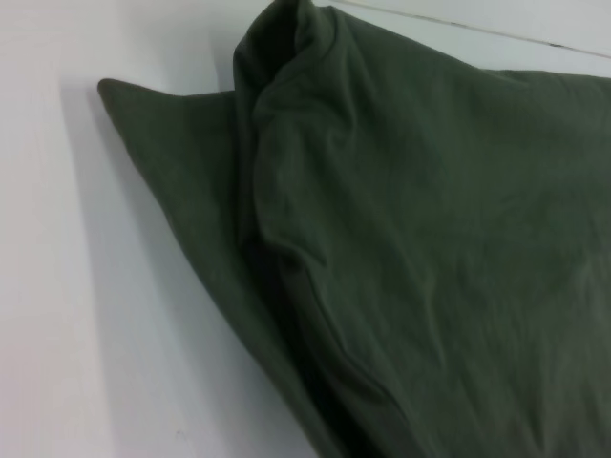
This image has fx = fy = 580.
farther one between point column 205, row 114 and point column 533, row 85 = Point column 533, row 85.
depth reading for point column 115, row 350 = 215 millimetres.
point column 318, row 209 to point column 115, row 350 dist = 111 millimetres.
